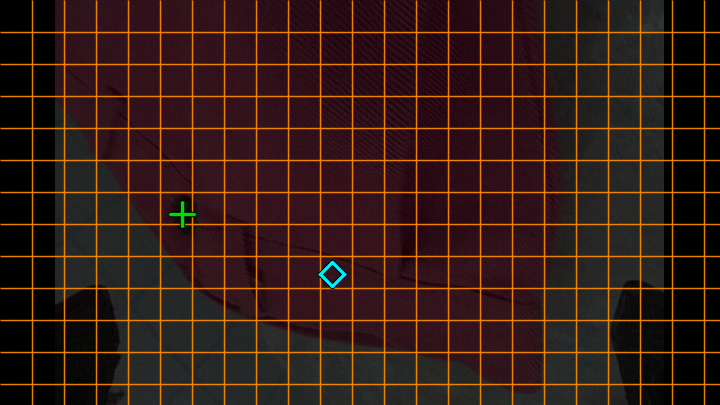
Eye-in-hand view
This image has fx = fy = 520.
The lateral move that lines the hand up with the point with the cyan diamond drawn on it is 1.1 cm to the left.
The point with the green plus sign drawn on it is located 18.6 cm from the end effector's fingertips.
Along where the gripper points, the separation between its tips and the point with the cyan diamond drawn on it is 8.3 cm.
